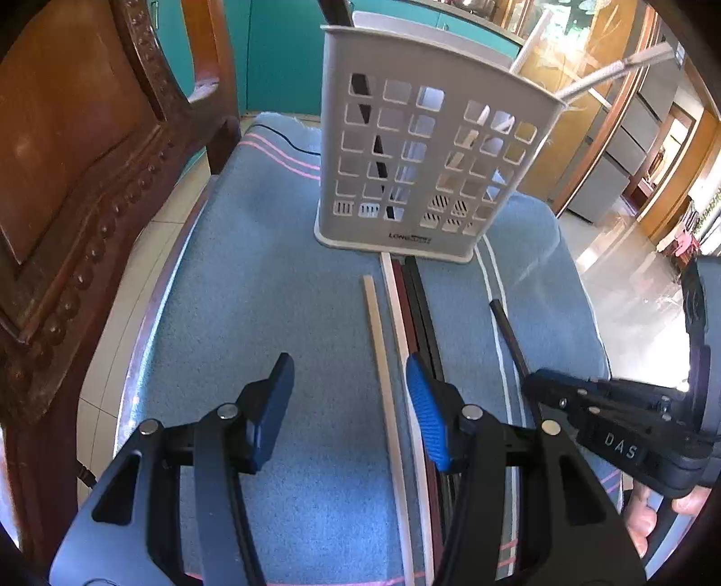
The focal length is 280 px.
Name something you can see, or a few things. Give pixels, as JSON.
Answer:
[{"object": "wooden chair", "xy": [90, 180]}]

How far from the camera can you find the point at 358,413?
142 millimetres

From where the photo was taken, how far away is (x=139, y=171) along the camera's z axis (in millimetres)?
110

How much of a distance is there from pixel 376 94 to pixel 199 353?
6.63 inches

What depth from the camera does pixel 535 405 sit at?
0.15 metres

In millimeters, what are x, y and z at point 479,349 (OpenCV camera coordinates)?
(91, 41, 175)

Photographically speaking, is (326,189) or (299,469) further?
(326,189)

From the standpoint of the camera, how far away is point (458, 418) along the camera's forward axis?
2.86 inches

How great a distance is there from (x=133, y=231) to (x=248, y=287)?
3.28 inches

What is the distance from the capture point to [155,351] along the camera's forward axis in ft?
0.41

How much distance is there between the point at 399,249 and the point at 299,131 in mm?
178

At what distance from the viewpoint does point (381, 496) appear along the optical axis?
0.12 m

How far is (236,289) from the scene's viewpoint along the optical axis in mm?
168

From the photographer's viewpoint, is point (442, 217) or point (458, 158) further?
point (442, 217)

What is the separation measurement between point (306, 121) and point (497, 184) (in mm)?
1377

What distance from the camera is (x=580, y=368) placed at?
17.1cm

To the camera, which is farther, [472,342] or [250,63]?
[250,63]

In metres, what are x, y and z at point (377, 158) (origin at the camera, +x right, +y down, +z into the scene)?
(0.017, -0.077, 0.148)
